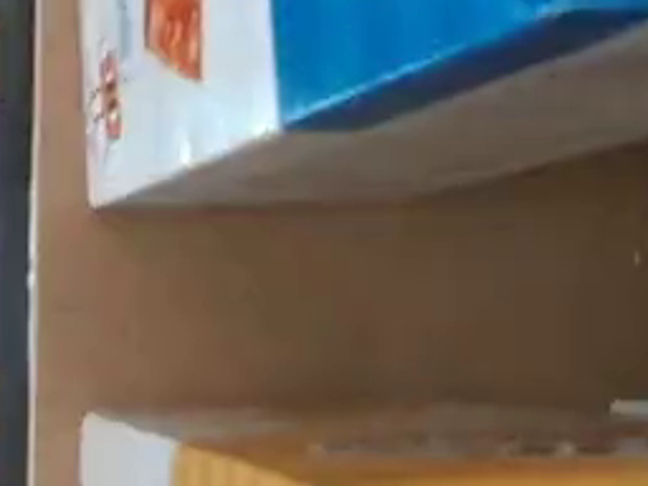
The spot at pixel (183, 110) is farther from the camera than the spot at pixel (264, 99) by 4.2 cm.
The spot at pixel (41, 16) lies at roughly 33.2 cm from the camera.
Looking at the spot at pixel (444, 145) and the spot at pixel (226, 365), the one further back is the spot at pixel (226, 365).
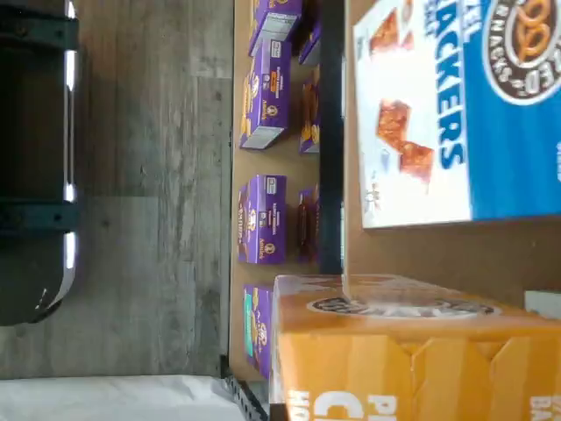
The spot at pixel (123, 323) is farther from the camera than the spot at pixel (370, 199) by 67.2 cm.
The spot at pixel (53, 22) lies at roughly 67.7 cm from the camera.
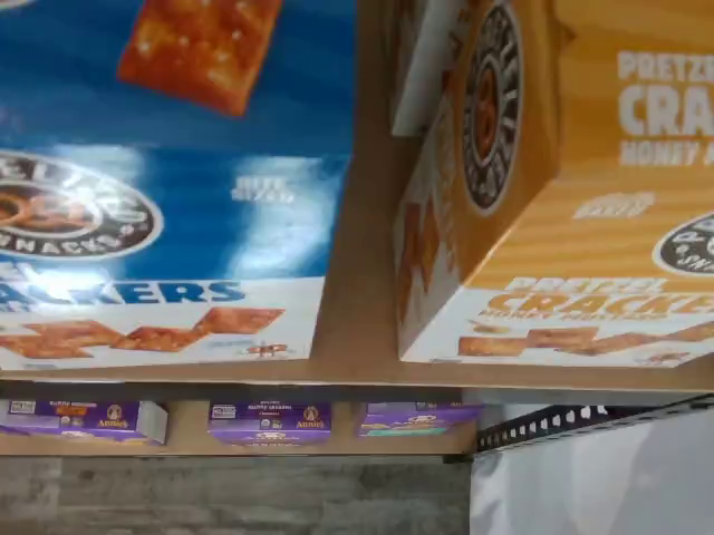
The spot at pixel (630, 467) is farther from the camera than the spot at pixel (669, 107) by 48.4 cm.
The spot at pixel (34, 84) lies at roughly 12.6 cm from the camera.
